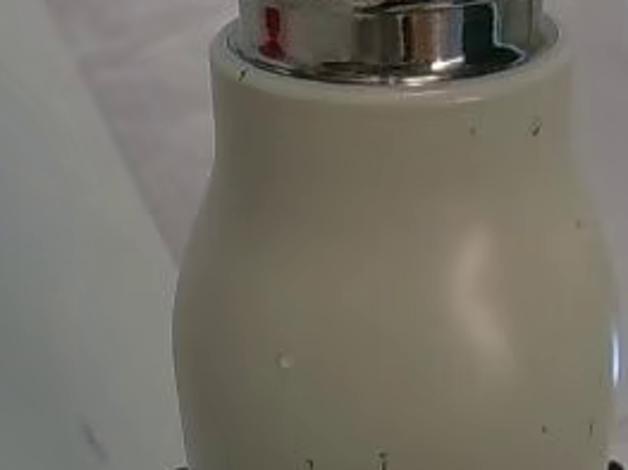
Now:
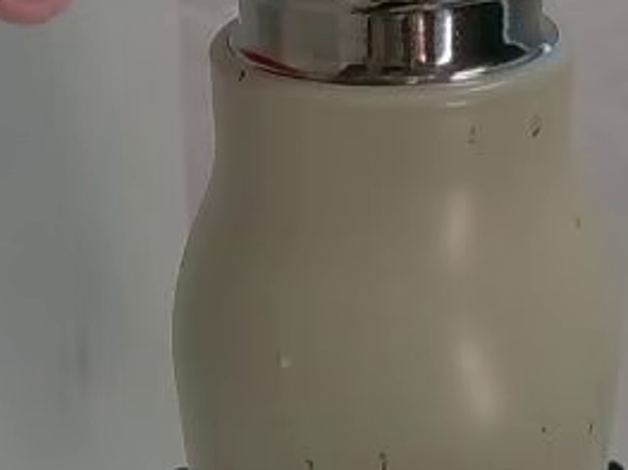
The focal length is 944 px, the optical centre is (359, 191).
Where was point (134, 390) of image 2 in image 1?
[167, 439]
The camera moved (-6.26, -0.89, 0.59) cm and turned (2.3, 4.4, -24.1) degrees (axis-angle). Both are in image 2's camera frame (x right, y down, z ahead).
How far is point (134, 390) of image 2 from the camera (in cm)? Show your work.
In image 1: (167, 439)
Lens distortion: small
Corrected for the turn = (167, 439) rotated by (-2.3, -4.4, 24.1) degrees = (-6, 366)
Disparity in x = -6 - 134 = -140 px
Pixels from centre = -6 - 359 = -365 px
Depth = (focal length × move right - pixels from centre × move ahead) / disparity = (944 × (-6.26) - (-365) × 0.59) / (-140) = (-5909.44 - (-215.35)) / (-140) = -5694.09 / (-140) = 40.7 cm
